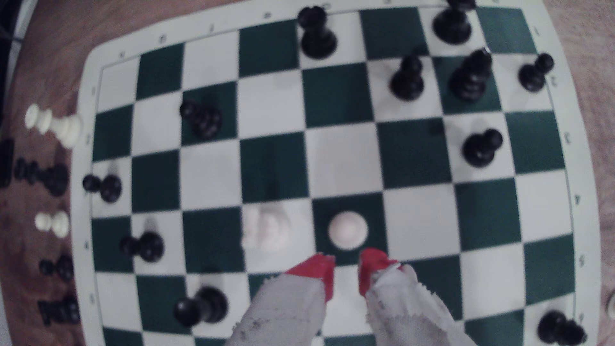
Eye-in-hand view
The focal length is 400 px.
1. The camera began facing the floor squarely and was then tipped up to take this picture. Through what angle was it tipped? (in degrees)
14
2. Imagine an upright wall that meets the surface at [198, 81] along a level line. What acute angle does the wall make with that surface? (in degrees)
90
